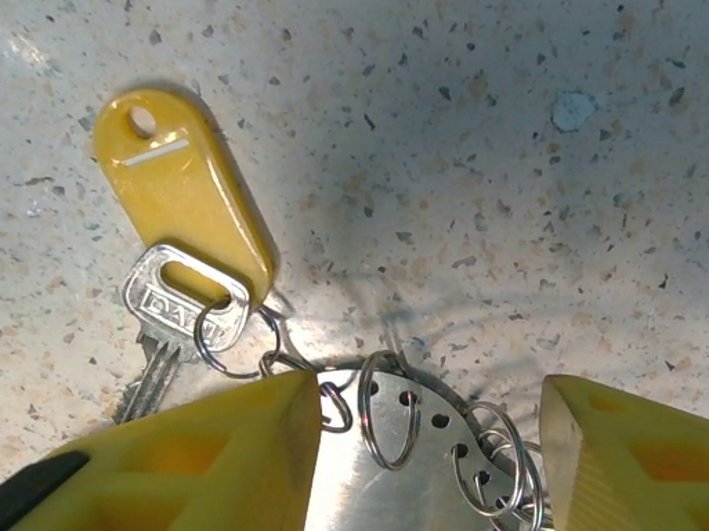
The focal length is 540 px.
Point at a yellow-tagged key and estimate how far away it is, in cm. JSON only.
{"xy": [166, 166], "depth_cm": 10.1}
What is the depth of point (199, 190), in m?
0.103
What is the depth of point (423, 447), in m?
0.126
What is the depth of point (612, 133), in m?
0.103
